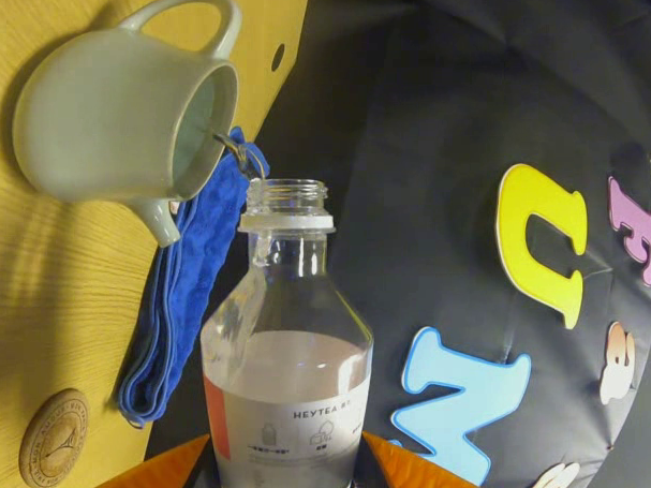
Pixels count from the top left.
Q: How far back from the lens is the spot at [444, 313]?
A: 55.1 cm
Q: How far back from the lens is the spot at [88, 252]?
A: 16.7 cm
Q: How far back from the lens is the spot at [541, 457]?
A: 54.1 cm
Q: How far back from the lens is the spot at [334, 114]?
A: 59.2 cm
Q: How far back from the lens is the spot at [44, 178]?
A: 9.1 cm
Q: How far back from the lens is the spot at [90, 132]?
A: 8.4 cm
